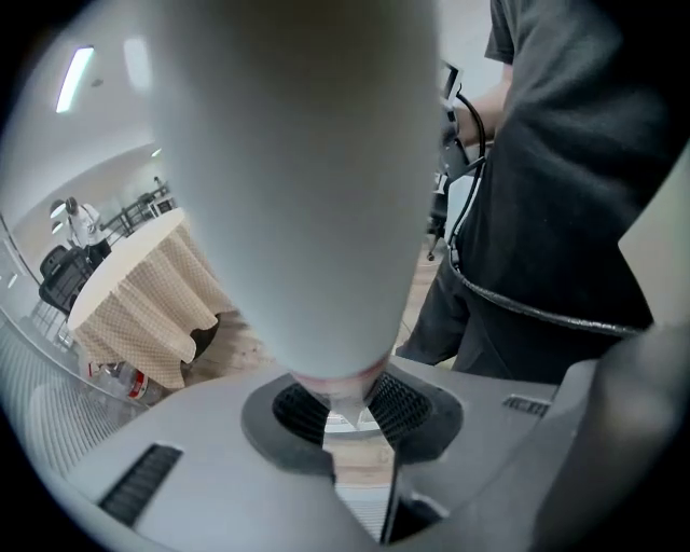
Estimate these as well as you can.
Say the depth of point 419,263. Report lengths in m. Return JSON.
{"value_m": 1.342}
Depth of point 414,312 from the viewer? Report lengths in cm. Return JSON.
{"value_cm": 102.0}
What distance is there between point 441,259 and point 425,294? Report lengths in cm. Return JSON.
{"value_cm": 49.5}
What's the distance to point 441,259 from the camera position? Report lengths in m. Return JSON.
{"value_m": 1.373}
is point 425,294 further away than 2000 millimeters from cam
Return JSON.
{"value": false}
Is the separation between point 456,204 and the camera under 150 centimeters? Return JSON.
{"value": true}
